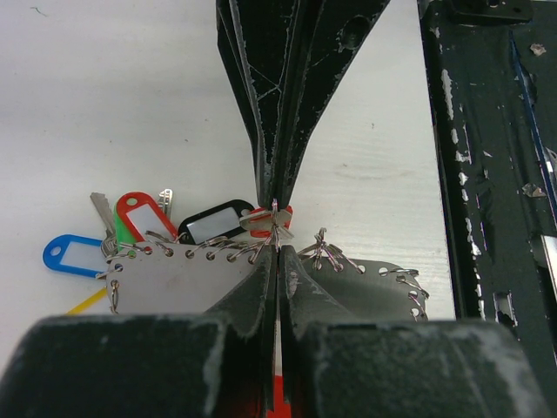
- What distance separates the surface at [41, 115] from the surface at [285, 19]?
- 21.8 cm.
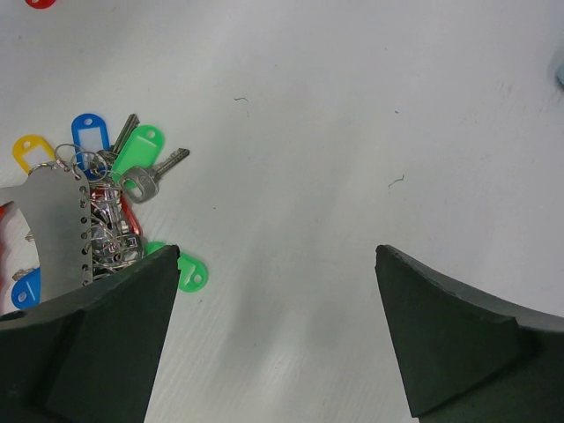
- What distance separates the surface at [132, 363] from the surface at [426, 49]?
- 31.5 cm.
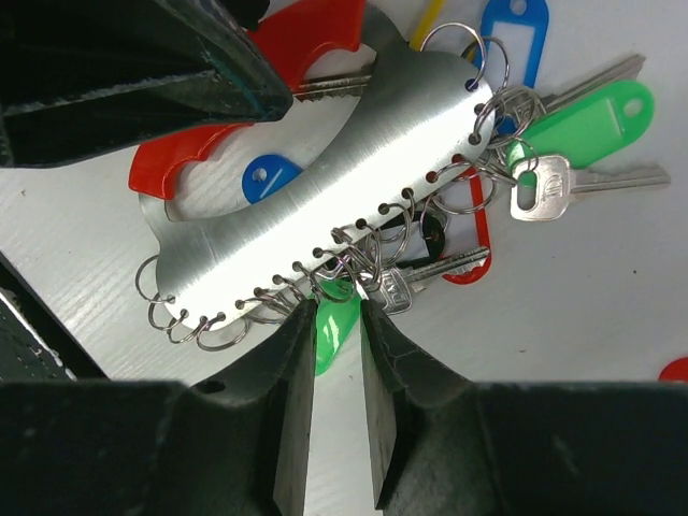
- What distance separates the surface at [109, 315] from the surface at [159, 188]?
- 7.3 cm.
